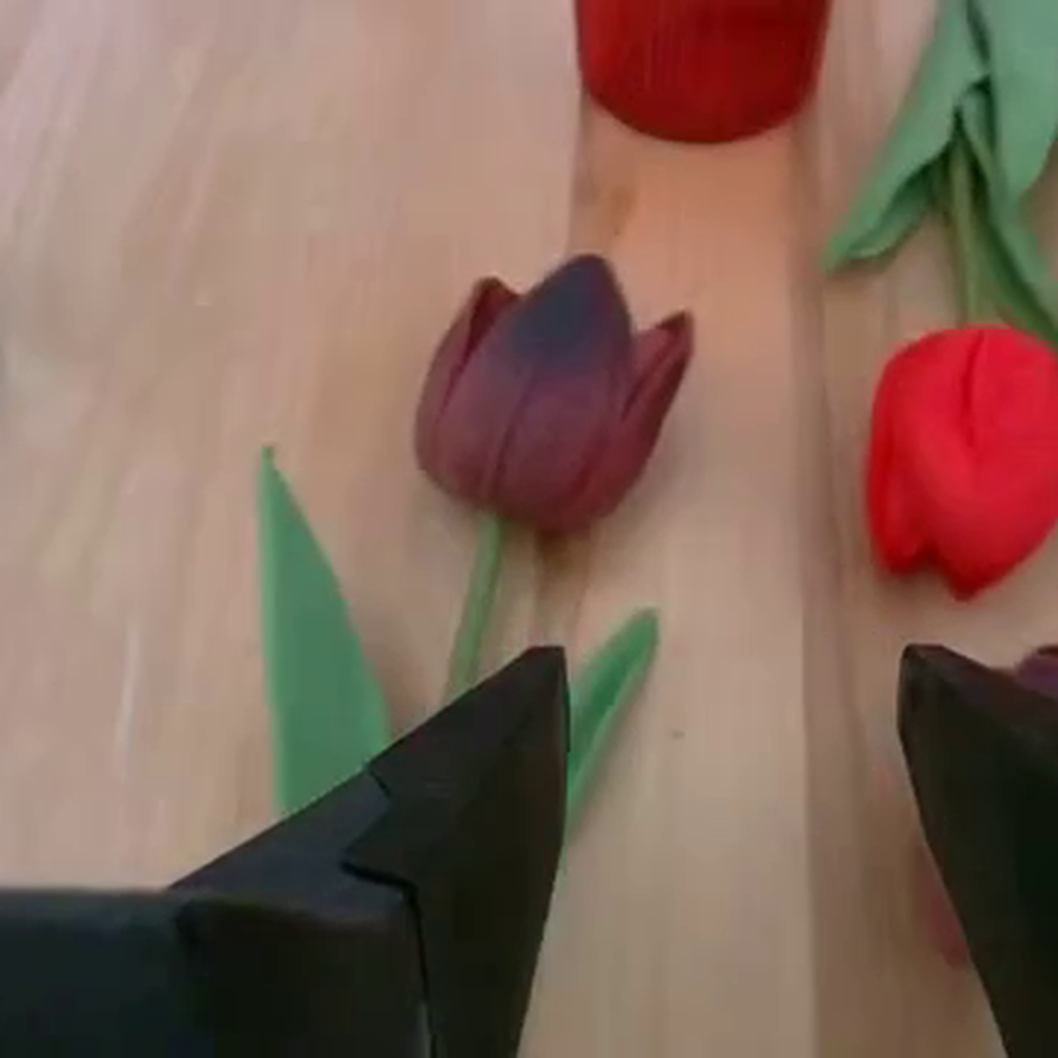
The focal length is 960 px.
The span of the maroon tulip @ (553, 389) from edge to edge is 4.3 centimeters.
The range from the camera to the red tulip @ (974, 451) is 15.2 centimeters.
